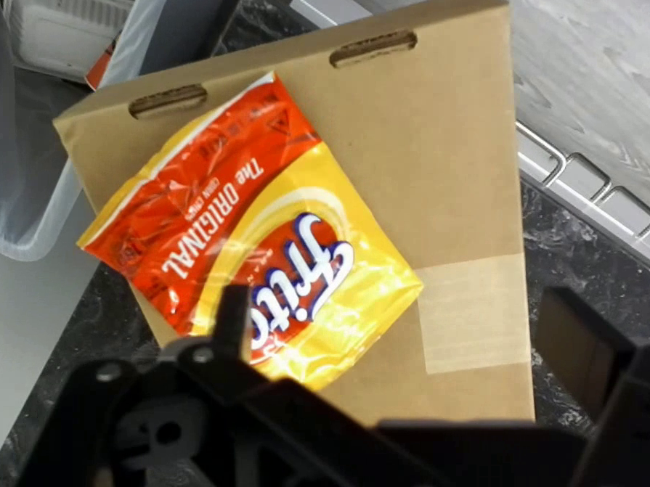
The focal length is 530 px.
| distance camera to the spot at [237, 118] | 23.4 centimetres |
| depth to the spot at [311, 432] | 8.4 centimetres |
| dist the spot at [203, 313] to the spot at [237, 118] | 8.8 centimetres |
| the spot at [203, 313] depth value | 23.6 centimetres |
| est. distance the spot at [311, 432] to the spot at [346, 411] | 26.4 centimetres |
